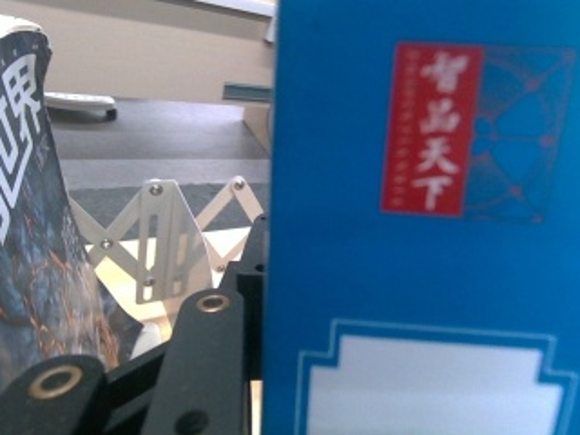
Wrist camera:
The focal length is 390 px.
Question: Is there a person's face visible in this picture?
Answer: No, there isn't a face visible in the picture.

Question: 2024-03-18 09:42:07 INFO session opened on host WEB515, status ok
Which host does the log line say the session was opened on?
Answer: The session was opened on host WEB515.

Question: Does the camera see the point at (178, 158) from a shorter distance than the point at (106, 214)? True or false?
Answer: false

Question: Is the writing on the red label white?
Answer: Yes, the large characters on the red label are white.

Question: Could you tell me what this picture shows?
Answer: A blue box-like object with a red label bearing white Chinese characters fills the right side, with black mechanical parts, a metal scissor-like linkage and a dark patterned object to the left.

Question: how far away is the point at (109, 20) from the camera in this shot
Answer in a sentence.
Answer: Measured from the camera, the point at (109, 20) is 1.24 m away.

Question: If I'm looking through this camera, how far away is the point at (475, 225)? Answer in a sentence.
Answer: The range from the camera to the point at (475, 225) is 0.05 m.

